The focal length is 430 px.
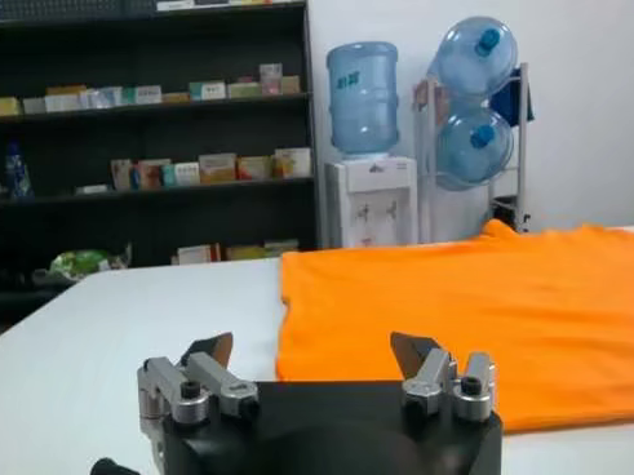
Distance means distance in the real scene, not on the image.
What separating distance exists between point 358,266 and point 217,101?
1.221 metres

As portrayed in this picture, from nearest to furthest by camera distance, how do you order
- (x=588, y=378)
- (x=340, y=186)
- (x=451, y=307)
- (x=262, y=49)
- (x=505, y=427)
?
(x=505, y=427) < (x=588, y=378) < (x=451, y=307) < (x=340, y=186) < (x=262, y=49)

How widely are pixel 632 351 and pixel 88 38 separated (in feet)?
6.121

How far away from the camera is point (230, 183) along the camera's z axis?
5.340 feet

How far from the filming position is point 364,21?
5.872ft

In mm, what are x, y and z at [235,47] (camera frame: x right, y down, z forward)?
(-336, -781, 1730)

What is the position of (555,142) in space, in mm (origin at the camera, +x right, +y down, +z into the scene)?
(1096, -435, 1996)

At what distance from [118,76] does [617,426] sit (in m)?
1.924

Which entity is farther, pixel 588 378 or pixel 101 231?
pixel 101 231

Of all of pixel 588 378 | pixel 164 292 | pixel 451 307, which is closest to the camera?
pixel 588 378

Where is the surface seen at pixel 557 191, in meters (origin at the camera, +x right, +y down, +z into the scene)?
(1.130, -0.215, 2.046)

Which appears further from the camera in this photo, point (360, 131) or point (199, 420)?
point (360, 131)

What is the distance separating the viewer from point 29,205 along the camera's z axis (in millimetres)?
1758

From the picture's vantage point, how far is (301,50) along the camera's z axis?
1.740 meters

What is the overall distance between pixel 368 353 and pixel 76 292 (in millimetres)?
429

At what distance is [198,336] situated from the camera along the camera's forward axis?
1.338 ft

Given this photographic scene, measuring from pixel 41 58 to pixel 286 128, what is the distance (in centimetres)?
102.9

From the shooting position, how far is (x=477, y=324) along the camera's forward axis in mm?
392

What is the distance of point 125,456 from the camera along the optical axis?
9.77 inches

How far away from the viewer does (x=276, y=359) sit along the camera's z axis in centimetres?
34.5

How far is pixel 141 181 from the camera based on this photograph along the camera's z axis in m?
1.751

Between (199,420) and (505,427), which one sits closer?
(199,420)

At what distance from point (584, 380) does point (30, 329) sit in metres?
0.521
